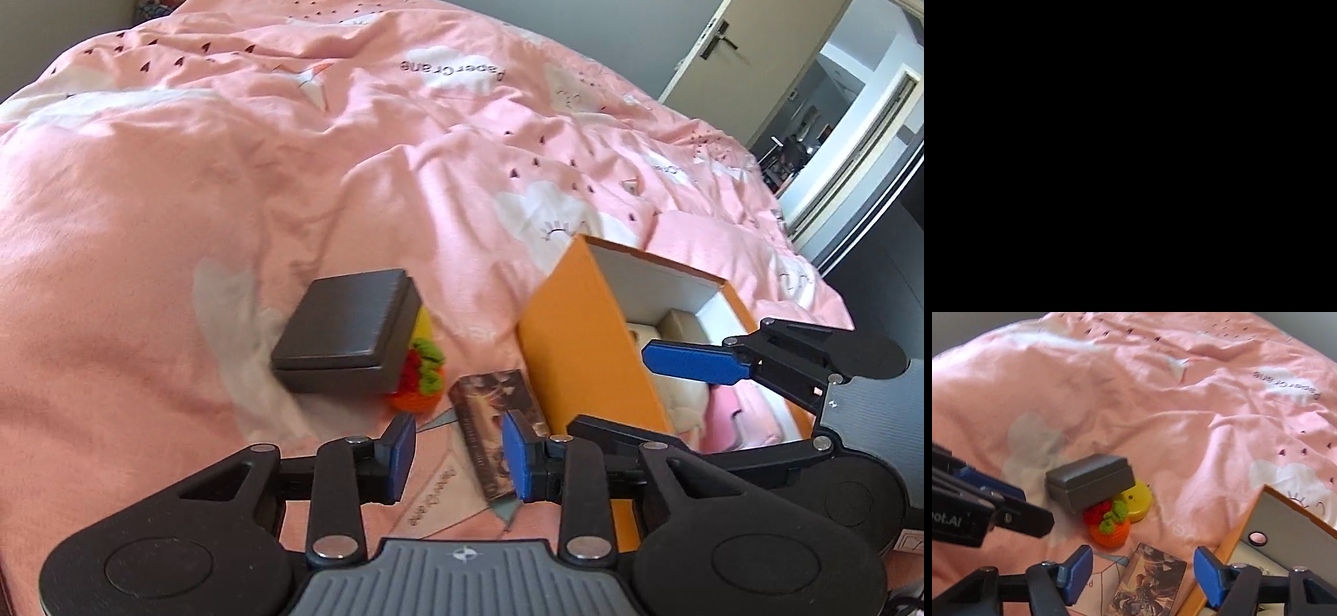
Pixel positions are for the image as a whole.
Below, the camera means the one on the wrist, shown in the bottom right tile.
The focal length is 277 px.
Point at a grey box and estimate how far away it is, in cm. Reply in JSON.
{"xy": [1091, 481], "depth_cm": 26.4}
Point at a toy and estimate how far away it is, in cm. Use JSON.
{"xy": [1110, 527], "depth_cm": 27.0}
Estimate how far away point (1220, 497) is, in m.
0.344
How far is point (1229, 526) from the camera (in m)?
0.332
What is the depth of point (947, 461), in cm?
16.3
